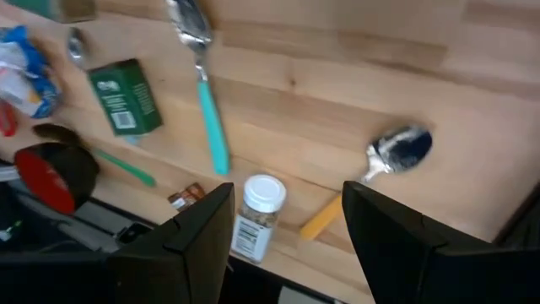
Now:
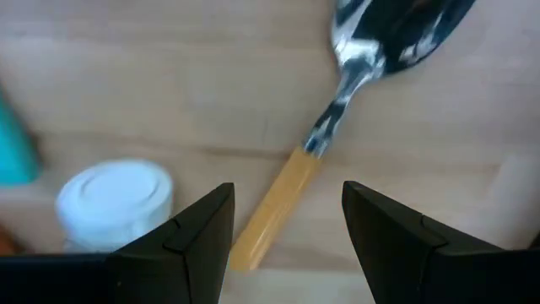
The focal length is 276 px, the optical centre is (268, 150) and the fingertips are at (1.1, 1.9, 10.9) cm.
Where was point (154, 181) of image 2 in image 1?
[279, 188]
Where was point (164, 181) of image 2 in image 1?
[283, 190]
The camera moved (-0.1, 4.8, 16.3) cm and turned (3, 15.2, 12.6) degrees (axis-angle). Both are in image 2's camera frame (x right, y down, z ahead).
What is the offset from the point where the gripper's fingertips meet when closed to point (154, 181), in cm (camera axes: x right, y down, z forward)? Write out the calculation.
Same point in image 1: (279, 188)
Lens distortion: small
Corrected for the turn = (279, 188) rotated by (-3, -15.2, -12.6) degrees = (215, 209)
Parallax in x = 215 - 154 = 61 px
Pixels from centre = 215 - 268 = -53 px
Depth = (focal length * move right - pixels from centre * move ahead) / parallax = (276 * (-0.1) - (-53) * 16.3) / 61 = (-27.6 - (-863.9)) / 61 = 836.3 / 61 = 13.7 cm
Right of the camera = (x - centre x) * depth / focal length = (154 - 268) * 13.7 / 276 = -5.7 cm
Down from the camera = (y - centre y) * depth / focal length = (181 - 150) * 13.7 / 276 = 1.5 cm
Offset = (right, down, depth) - fingertips = (-5.7, 1.5, 13.7) - (1.1, 1.9, 10.9) = (-6.8, -0.4, 2.8) cm
Between the fingers? no
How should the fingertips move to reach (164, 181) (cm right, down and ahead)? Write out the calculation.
Same point in image 1: (283, 190)
Lens distortion: small
Corrected for the turn = (283, 190) rotated by (-3, -15.2, -12.6) degrees = (220, 209)
Parallax in x = 220 - 164 = 56 px
Pixels from centre = 220 - 268 = -48 px
Depth = (focal length * move right - pixels from centre * move ahead) / parallax = (276 * (-0.1) - (-48) * 16.3) / 56 = (-27.6 - (-782.4)) / 56 = 754.8 / 56 = 13.5 cm
Right of the camera = (x - centre x) * depth / focal length = (164 - 268) * 13.5 / 276 = -5.1 cm
Down from the camera = (y - centre y) * depth / focal length = (181 - 150) * 13.5 / 276 = 1.5 cm
Offset = (right, down, depth) - fingertips = (-5.1, 1.5, 13.5) - (1.1, 1.9, 10.9) = (-6.2, -0.4, 2.6) cm
Between the fingers? no
